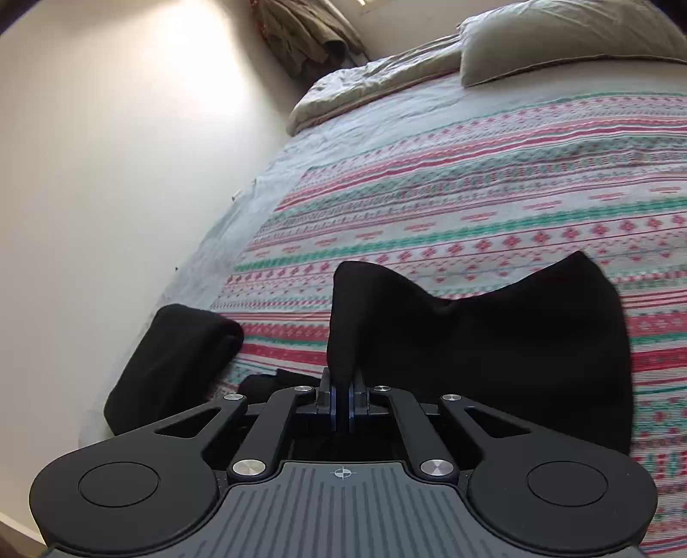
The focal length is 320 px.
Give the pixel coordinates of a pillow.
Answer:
(558, 38)

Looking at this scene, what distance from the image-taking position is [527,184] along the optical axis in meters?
0.284

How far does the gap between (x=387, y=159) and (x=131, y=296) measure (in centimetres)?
113.9

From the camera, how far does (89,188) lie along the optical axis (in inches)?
36.43

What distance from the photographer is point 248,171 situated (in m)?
1.591

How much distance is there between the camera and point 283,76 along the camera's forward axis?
5.847 feet

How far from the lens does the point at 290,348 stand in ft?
1.064

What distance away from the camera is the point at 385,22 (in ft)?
5.121

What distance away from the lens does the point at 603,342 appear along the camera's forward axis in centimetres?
14.1

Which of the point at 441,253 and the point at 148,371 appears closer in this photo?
the point at 441,253

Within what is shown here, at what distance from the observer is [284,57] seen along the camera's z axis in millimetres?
1684

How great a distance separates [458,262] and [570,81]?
1.586ft

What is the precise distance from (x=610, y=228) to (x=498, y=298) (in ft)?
0.423

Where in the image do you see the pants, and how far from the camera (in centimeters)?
[472,343], 19.9 centimeters

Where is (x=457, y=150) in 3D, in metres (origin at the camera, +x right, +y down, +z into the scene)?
(0.157, -0.206, 0.398)

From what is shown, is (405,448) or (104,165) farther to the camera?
(104,165)

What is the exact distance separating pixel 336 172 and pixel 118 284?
102.2cm

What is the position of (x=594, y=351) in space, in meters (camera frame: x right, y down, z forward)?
(0.141, 0.030, 0.141)

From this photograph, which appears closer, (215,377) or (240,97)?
(215,377)
